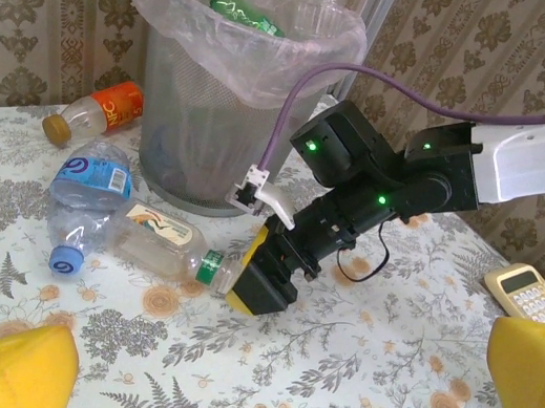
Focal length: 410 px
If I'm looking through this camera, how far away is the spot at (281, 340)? 48.6 cm
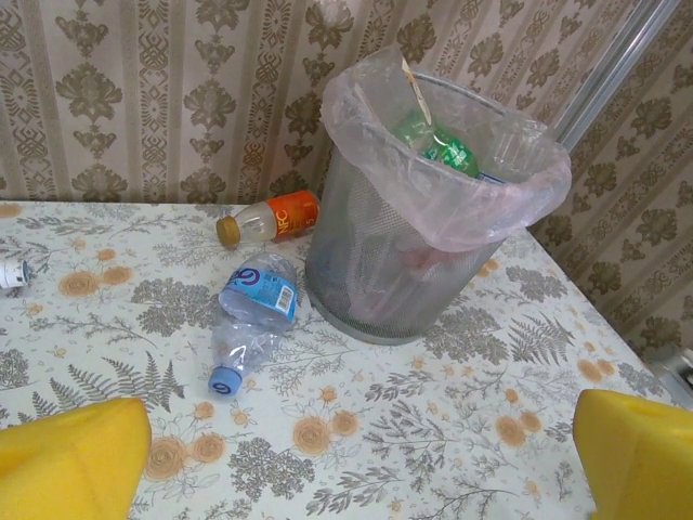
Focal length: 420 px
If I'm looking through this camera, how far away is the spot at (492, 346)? 63.4 cm
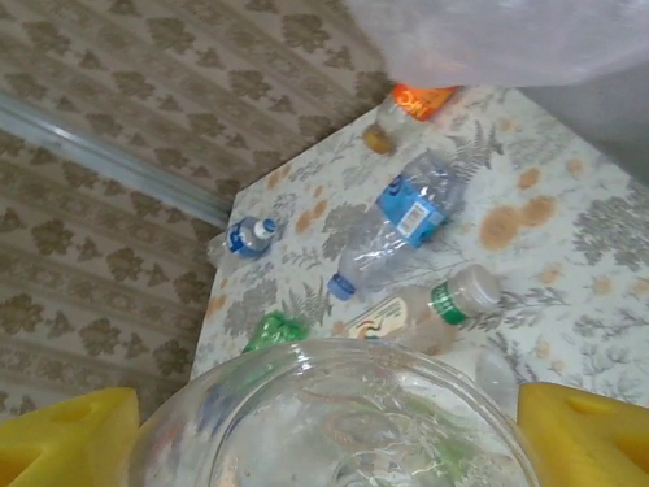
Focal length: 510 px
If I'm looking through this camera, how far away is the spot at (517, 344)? 43.8 cm
